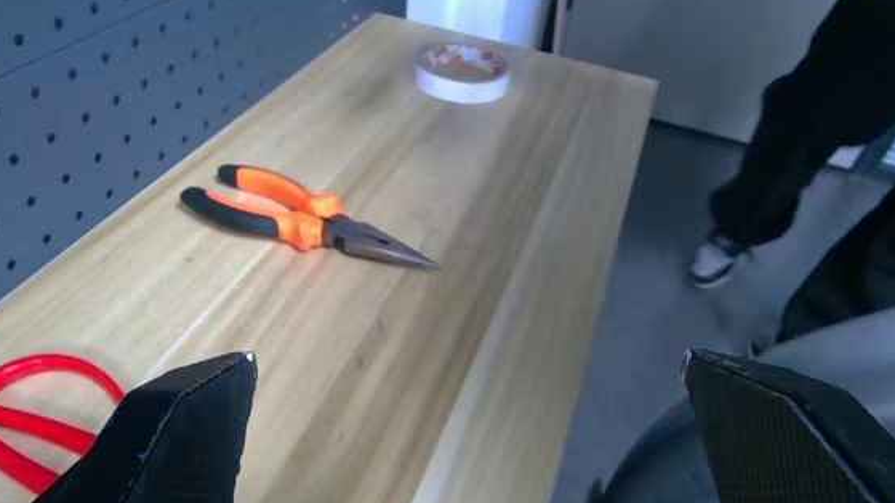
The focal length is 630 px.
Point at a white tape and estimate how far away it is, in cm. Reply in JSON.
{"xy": [453, 72], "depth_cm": 52.1}
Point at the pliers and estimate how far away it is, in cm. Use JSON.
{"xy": [311, 218], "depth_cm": 36.3}
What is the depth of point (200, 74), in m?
0.424
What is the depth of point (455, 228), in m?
0.398
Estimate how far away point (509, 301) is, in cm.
35.5
